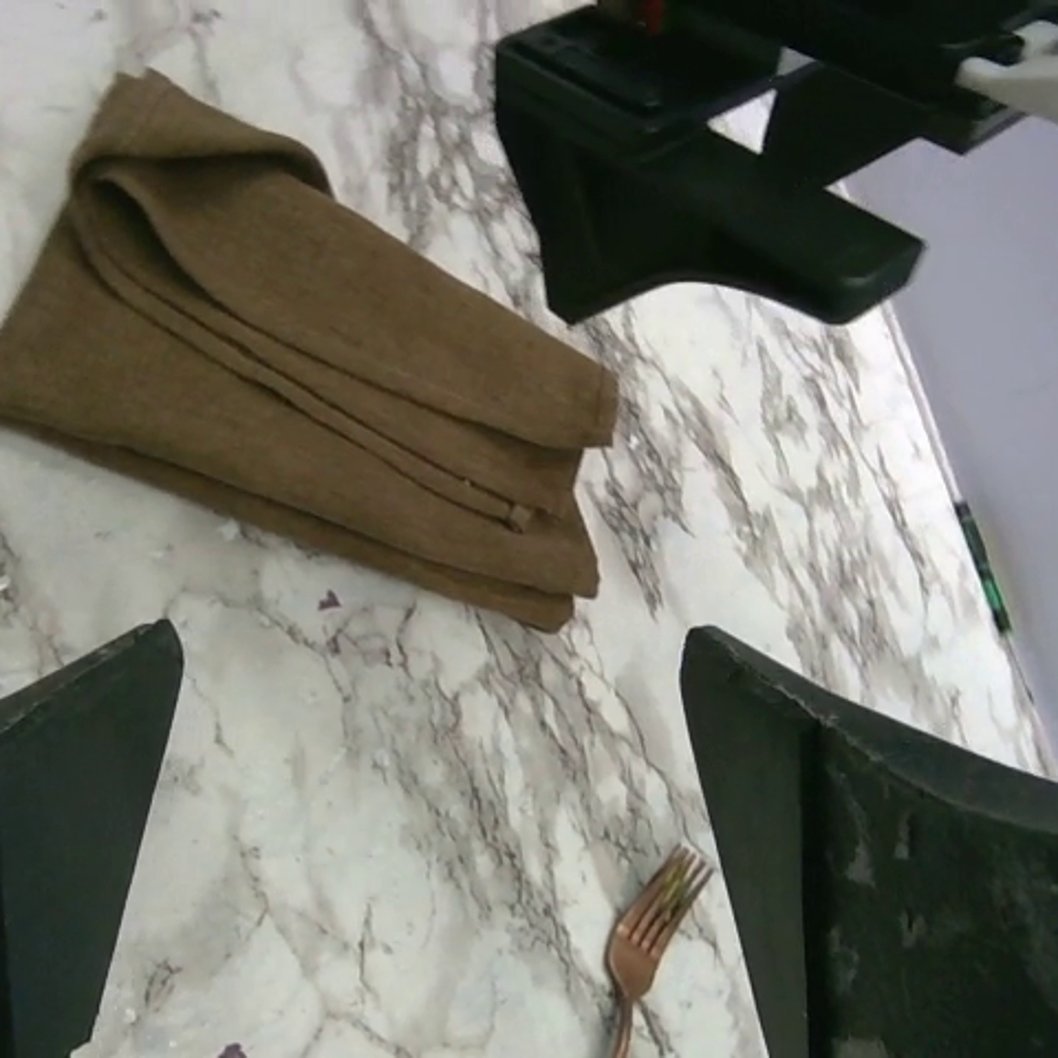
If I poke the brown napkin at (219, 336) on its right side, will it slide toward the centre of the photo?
No.
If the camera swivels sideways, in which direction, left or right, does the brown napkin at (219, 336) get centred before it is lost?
Left.
